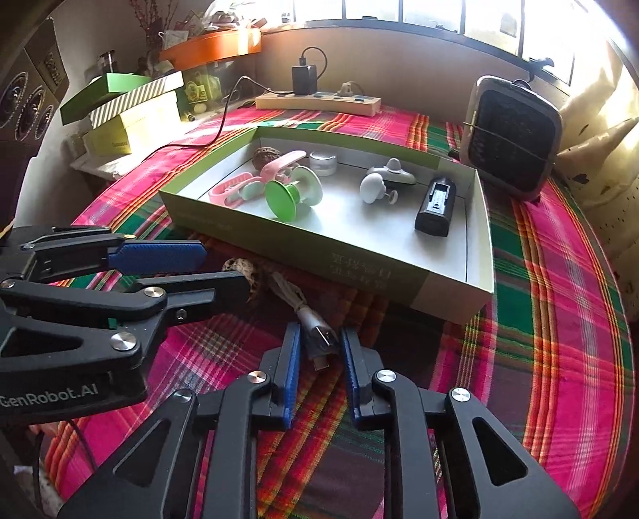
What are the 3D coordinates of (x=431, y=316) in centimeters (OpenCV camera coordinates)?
(6.7, 2.9, 13.3)

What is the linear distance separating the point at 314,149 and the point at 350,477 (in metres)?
0.271

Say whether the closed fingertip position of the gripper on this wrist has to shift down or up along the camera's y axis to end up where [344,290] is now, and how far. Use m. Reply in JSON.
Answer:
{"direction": "up", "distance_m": 0.023}

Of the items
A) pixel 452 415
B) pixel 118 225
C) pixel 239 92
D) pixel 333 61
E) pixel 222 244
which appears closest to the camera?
pixel 452 415

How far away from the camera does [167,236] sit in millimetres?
184

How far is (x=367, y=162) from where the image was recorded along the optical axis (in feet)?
0.740

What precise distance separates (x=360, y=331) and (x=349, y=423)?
0.164ft

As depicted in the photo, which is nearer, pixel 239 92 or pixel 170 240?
pixel 170 240

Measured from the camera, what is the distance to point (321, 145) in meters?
0.232

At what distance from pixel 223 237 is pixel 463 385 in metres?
0.180

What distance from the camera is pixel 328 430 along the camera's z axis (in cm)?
9.7

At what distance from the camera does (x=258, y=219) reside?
132 millimetres

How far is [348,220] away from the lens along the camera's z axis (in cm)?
18.4

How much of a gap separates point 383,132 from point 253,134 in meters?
0.188

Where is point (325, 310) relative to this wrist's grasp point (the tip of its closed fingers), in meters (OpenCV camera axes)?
(0.003, -0.013, 0.009)

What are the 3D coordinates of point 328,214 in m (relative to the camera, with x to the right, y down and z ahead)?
(0.008, -0.042, 0.189)

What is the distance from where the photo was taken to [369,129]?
1.040 feet

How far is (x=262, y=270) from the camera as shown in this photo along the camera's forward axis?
0.448 feet

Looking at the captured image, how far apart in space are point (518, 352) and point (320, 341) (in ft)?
0.421

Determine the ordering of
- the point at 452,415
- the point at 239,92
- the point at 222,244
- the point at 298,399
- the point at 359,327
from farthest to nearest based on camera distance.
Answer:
the point at 239,92 → the point at 222,244 → the point at 359,327 → the point at 298,399 → the point at 452,415

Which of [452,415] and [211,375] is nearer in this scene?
[452,415]

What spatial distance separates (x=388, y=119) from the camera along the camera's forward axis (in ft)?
1.200

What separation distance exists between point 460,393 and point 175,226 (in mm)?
228

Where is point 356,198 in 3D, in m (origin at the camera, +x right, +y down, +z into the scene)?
(0.032, -0.059, 0.201)

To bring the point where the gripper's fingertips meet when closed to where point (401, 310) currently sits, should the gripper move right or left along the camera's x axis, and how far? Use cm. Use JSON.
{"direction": "right", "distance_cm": 4.8}

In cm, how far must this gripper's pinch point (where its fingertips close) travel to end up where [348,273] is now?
3.7

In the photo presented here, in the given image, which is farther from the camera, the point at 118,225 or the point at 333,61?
the point at 333,61
